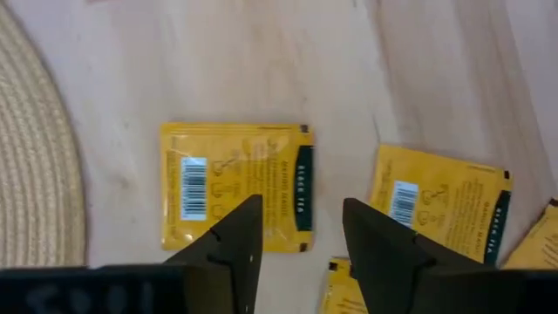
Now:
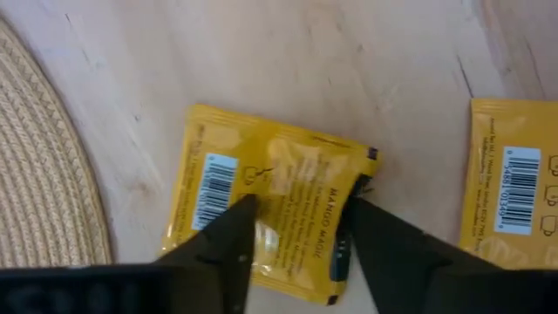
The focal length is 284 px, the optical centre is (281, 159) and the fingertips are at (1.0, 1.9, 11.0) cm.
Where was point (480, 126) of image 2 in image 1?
[382, 165]
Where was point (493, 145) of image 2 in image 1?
[389, 178]
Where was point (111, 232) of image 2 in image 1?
[87, 216]
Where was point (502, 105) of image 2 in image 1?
[397, 152]
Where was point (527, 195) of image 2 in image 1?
[407, 216]
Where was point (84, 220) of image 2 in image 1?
[66, 202]
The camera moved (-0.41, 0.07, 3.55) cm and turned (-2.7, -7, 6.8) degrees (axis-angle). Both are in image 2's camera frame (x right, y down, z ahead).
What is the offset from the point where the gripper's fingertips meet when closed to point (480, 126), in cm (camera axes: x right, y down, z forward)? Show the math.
Same point in image 1: (382, 165)
Lens distortion: small
Without the rotation = (382, 165) rotated by (2.7, 7, -6.8) degrees = (422, 137)
Shift in x = 422 - 480 = -58 px
Pixels from centre = 422 - 281 = 141 px
Depth = (focal length * move right - pixels from centre * move ahead) / shift = (284 * (-0.41) - 141 * 3.55) / (-58) = (-116.44 - 500.55) / (-58) = -616.99 / (-58) = 10.6 cm
Right of the camera ~ 7.6 cm
Down from the camera ~ -1.2 cm
Offset = (right, down, depth) - fingertips = (7.6, -1.2, 10.6) - (1.0, 1.9, 11.0) = (6.6, -3.1, -0.4) cm
Is that point where the fingertips would close? no
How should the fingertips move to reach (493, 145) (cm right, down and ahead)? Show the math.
Same point in image 1: (389, 178)
Lens distortion: small
Without the rotation = (389, 178) rotated by (2.7, 7, -6.8) degrees = (431, 150)
Shift in x = 431 - 493 = -62 px
Pixels from centre = 431 - 281 = 150 px
Depth = (focal length * move right - pixels from centre * move ahead) / shift = (284 * (-0.41) - 150 * 3.55) / (-62) = (-116.44 - 532.5) / (-62) = -648.94 / (-62) = 10.5 cm
Right of the camera ~ 8.0 cm
Down from the camera ~ -0.5 cm
Offset = (right, down, depth) - fingertips = (8.0, -0.5, 10.5) - (1.0, 1.9, 11.0) = (7.0, -2.4, -0.5) cm
Is that point where the fingertips would close? no
